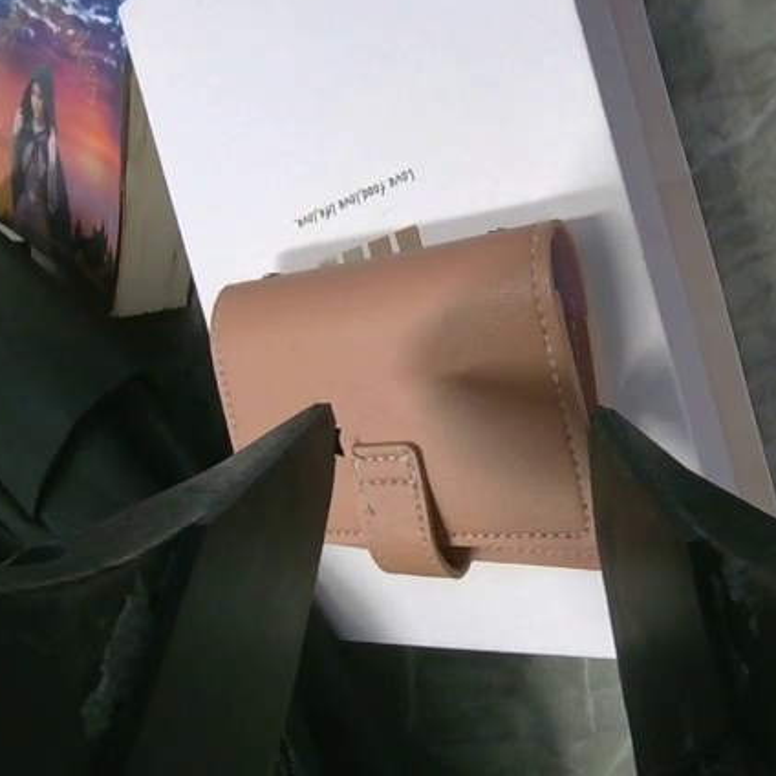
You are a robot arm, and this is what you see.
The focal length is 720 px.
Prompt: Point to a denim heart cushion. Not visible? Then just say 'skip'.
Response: skip

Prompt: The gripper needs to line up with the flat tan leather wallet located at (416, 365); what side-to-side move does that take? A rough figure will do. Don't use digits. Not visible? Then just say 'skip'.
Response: Left by one centimetre.

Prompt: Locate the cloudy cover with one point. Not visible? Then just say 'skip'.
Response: (46, 99)

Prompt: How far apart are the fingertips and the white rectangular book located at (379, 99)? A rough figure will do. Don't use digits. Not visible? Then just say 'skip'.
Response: Nine centimetres.

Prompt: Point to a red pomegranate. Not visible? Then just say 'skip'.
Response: skip

